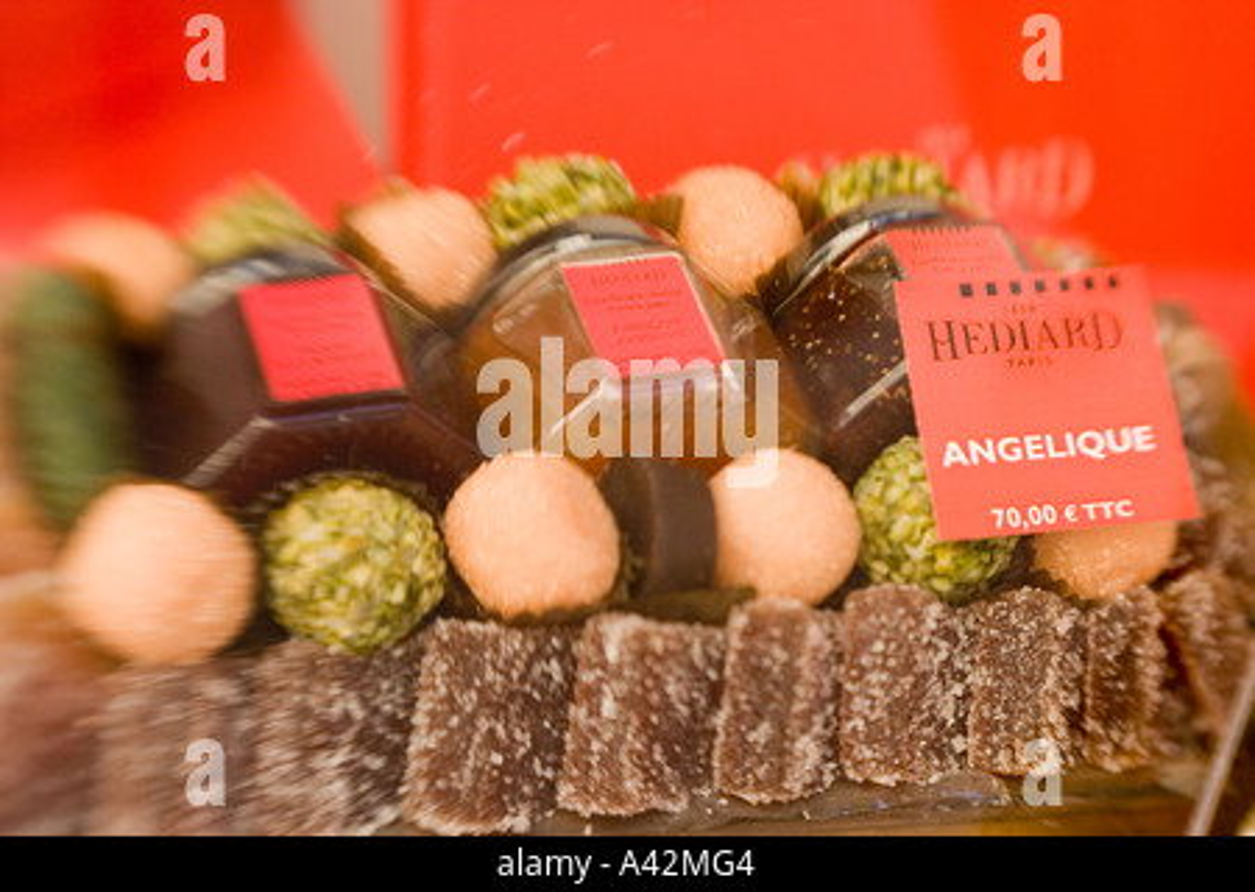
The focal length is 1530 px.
will need to grip the green coated candy ball at (x=352, y=564), how wide is it
Round it.
3cm.
Where along the depth axis is the red label on chocolate at (x=1044, y=402), counting from the camera?
Options: 28cm | 20cm
28cm
What would the candied fruit slice at (x=489, y=726) measure tip to tip?
Options: 3cm | 2cm
3cm
What's the depth to the green coated candy ball at (x=352, y=564)?
Options: 35cm | 25cm
25cm
Check whether the width of the candied fruit slice at (x=489, y=726) is under 5cm.
Options: No | Yes
Yes
